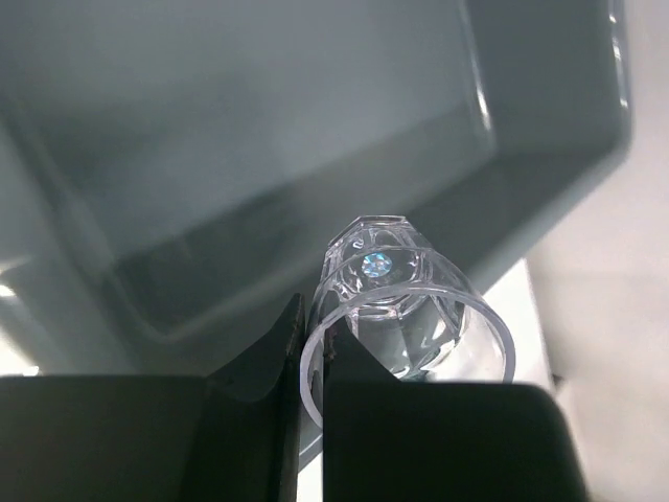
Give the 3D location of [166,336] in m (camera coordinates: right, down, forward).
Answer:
(-0.112, 0.054, 0.273)

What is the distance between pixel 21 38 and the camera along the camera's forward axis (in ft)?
0.726

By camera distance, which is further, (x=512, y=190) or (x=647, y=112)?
(x=647, y=112)

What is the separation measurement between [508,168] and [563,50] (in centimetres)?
11.9

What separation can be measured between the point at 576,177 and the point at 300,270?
0.257 m

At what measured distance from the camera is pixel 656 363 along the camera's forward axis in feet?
1.774

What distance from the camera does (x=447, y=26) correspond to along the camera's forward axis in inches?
17.10

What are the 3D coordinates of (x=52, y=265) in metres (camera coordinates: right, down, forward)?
(-0.149, 0.005, 0.215)

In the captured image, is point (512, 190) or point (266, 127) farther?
point (512, 190)

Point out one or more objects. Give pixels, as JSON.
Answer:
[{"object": "clear cup", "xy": [402, 303]}]

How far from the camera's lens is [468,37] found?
442 millimetres

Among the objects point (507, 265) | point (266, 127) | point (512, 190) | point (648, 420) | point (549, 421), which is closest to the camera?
point (549, 421)

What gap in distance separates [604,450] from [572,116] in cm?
57.7

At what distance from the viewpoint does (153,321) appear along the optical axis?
26.8cm

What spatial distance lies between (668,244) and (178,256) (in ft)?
1.713

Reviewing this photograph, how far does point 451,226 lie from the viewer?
0.344m

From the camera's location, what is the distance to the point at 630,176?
0.457 m

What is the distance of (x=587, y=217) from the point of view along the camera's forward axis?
0.514 m
